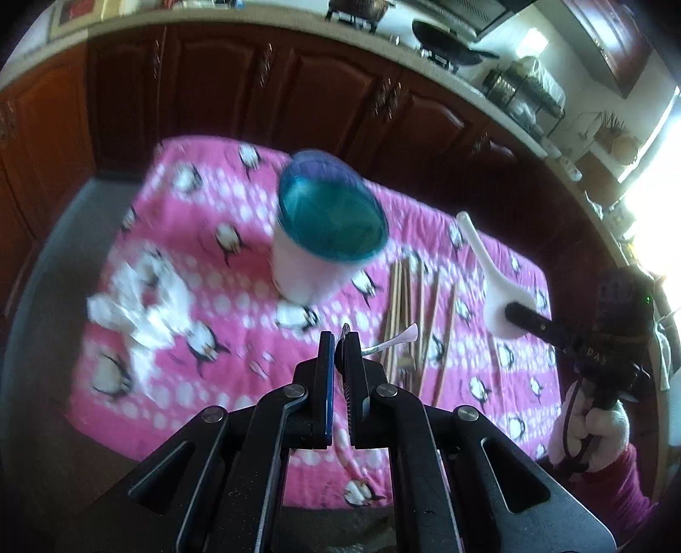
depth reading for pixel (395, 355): 32.0 centimeters.
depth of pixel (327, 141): 87.3 centimeters.
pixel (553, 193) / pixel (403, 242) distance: 96.3 centimeters.
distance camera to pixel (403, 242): 43.0 centimeters.
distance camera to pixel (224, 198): 33.5 centimeters.
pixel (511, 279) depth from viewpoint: 48.6 centimeters.
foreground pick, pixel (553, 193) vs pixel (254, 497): Pixel (254, 497).
